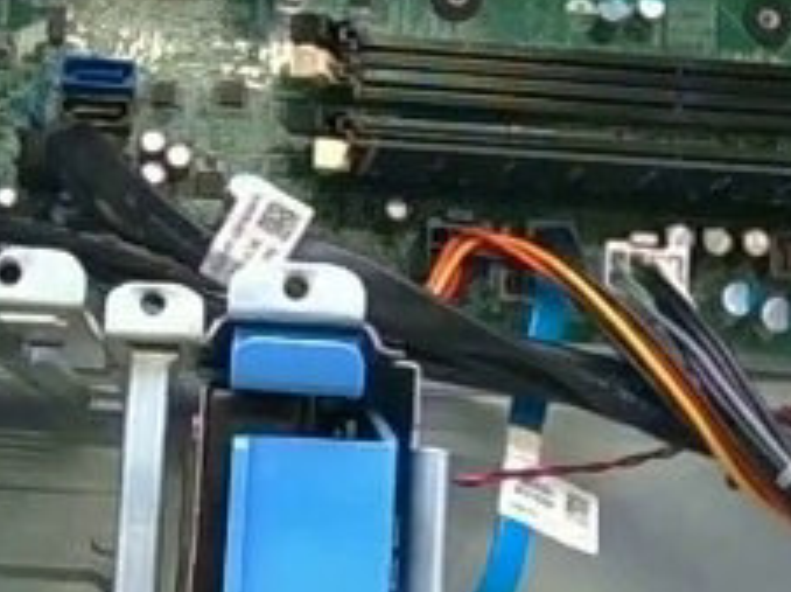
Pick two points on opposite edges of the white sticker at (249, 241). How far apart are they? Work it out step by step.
True span: about 1.8 cm
Opposite edges: (234, 274), (276, 189)
Span in the image = sqrt((276 - 234)^2 + (274 - 189)^2) = 95 px
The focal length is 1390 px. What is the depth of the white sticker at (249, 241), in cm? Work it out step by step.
Depth = focal length * true span / span in the image = 1390 * 1.8 / 95 = 26.3 cm
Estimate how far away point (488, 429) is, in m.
0.276
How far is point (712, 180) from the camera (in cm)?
30.2
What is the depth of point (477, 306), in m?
0.299
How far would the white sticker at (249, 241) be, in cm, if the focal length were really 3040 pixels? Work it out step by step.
Depth = focal length * true span / span in the image = 3040 * 1.8 / 95 = 57.6 cm
